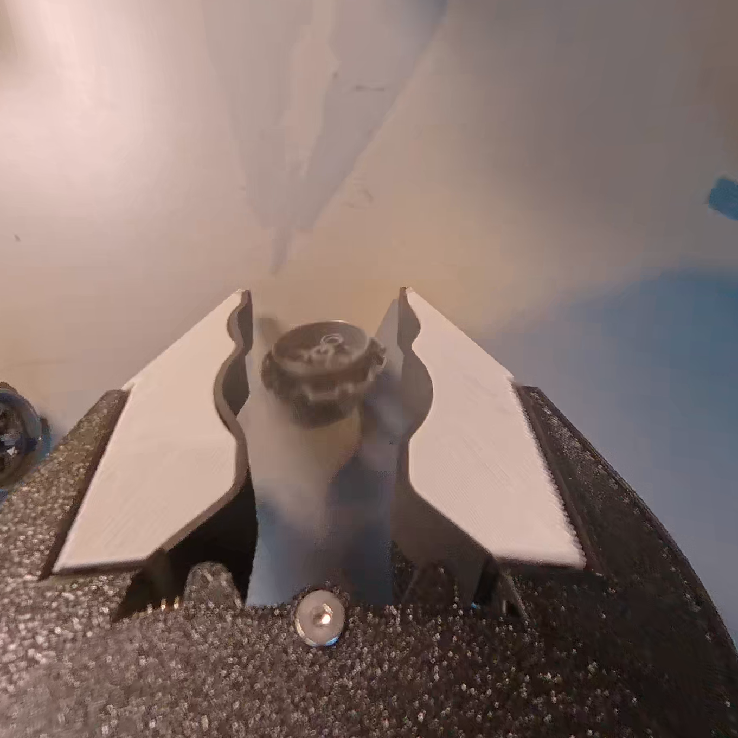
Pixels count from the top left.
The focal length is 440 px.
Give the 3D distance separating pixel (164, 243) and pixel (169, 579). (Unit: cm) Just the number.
12.8
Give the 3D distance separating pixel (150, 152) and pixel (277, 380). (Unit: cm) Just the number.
10.0
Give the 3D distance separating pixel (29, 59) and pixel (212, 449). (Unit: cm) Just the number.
18.7
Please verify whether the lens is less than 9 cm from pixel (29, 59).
no
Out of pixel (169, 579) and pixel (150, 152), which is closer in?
pixel (169, 579)
